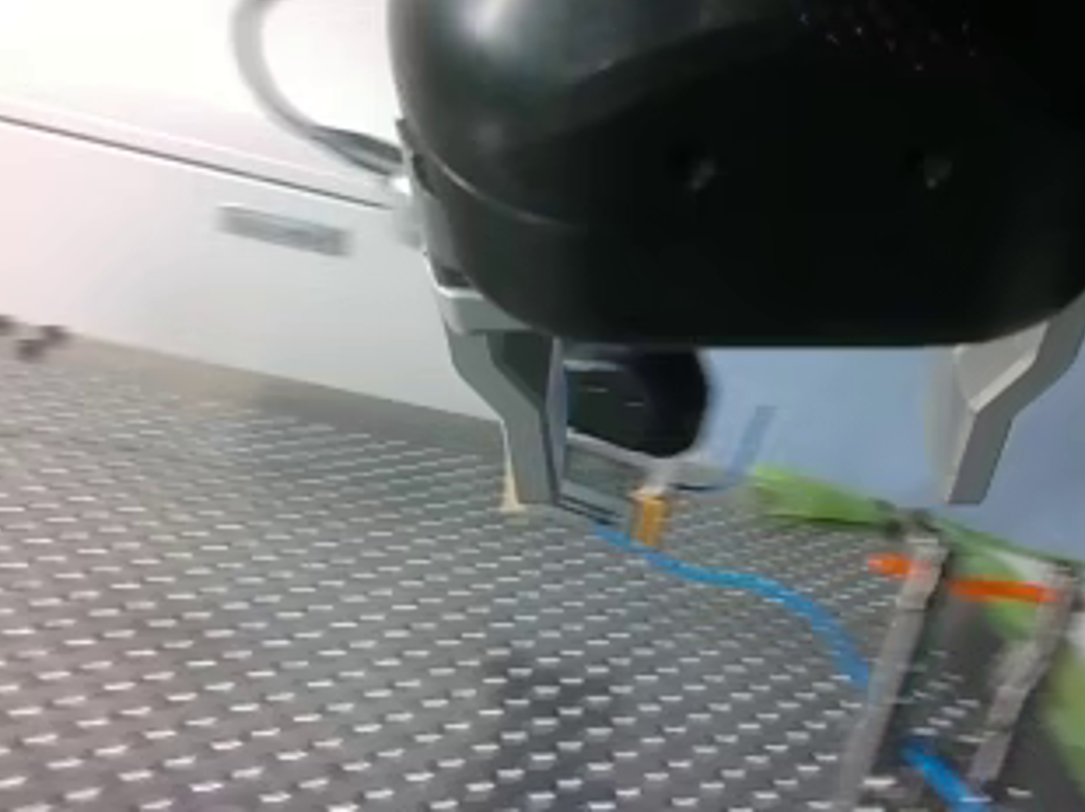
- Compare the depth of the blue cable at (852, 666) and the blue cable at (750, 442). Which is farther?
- The blue cable at (750, 442).
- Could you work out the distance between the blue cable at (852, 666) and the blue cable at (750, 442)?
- Approx. 0.307m.
